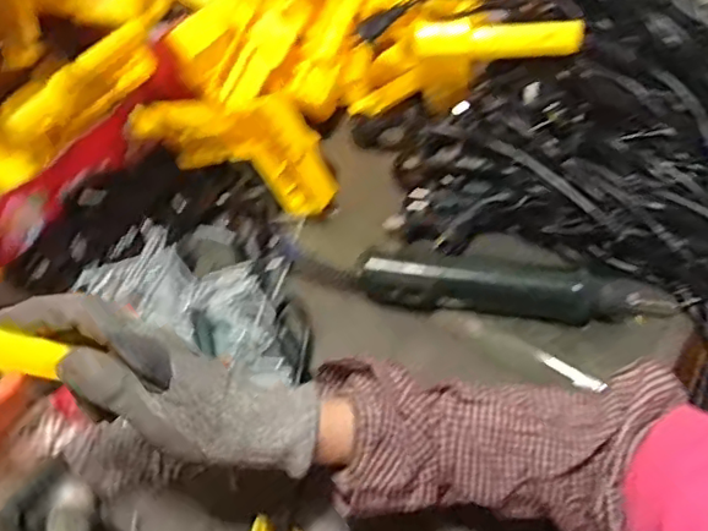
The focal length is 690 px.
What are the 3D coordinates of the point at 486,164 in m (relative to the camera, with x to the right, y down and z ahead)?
(0.117, -0.089, 0.613)

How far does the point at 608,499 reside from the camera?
39.4cm

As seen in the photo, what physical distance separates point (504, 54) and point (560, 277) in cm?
22.3

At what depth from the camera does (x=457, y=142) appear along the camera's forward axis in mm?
609

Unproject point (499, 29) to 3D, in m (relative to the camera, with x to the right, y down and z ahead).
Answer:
(0.131, -0.212, 0.624)

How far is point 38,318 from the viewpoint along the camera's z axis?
0.35 metres

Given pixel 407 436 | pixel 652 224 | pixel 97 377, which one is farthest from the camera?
pixel 652 224

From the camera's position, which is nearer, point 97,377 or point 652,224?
point 97,377

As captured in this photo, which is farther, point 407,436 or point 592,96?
point 592,96

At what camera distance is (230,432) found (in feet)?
1.23

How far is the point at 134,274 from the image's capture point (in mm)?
598

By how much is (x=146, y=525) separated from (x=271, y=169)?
0.31 m

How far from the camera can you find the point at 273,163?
622 millimetres

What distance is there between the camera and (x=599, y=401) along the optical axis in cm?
43.0

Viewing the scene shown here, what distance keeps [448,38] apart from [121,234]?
1.150 feet

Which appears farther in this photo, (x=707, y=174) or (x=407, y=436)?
(x=707, y=174)

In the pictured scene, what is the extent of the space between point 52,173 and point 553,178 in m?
0.43

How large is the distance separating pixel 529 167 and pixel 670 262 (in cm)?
13.8

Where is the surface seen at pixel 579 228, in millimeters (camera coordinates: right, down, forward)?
(191, -32, 585)

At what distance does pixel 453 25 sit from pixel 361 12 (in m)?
0.11

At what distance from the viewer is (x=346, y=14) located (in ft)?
2.31

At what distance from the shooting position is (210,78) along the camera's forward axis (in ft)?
2.20

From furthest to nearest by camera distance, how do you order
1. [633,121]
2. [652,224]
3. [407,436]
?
[633,121]
[652,224]
[407,436]
